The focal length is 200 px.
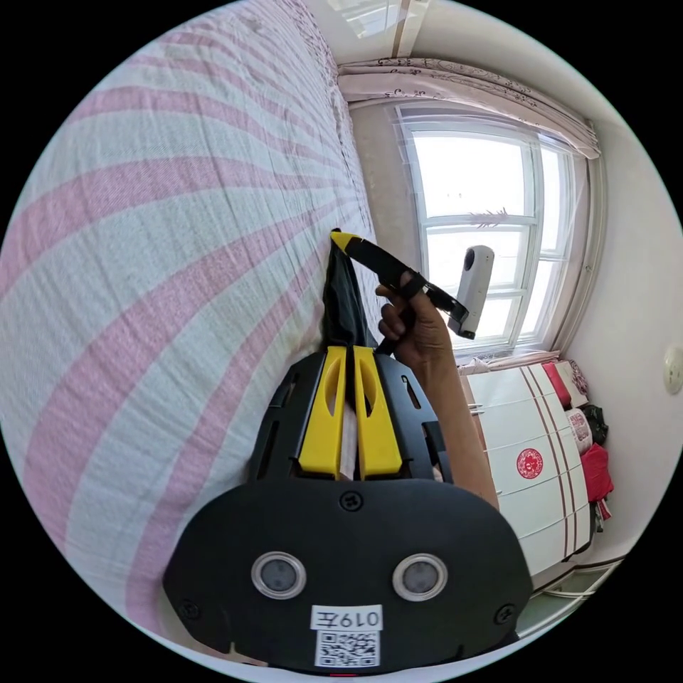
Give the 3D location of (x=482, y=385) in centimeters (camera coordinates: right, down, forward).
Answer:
(163.3, 47.8, 206.6)

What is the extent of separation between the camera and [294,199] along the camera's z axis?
13.7 cm

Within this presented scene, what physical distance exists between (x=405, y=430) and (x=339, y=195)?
1.310 feet

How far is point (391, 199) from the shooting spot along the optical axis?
133.9 cm

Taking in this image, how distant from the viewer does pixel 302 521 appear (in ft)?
0.132

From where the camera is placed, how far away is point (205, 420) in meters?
0.054

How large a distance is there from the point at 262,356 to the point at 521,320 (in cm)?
313.6

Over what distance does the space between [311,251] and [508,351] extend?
10.629ft

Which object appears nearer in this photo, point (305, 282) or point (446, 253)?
point (305, 282)

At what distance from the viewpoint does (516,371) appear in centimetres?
204.4

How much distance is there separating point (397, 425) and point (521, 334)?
344.9 cm

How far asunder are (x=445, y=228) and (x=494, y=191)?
649 millimetres

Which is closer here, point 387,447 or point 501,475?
point 387,447

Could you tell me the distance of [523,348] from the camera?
228.2 centimetres

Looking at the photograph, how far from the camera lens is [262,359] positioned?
9.0cm

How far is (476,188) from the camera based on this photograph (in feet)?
4.086

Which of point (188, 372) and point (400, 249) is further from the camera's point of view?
point (400, 249)

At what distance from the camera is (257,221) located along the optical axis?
0.090 meters

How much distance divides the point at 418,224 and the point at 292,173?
1748mm

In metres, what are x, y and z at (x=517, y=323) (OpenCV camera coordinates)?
(2.335, -0.312, 2.130)

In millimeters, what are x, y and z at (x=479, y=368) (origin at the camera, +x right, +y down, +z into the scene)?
(1726, 294, 2266)

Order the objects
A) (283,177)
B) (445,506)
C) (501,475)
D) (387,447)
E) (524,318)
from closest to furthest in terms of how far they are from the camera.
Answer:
(445,506) → (387,447) → (283,177) → (501,475) → (524,318)

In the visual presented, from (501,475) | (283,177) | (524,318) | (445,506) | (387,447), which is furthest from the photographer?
(524,318)
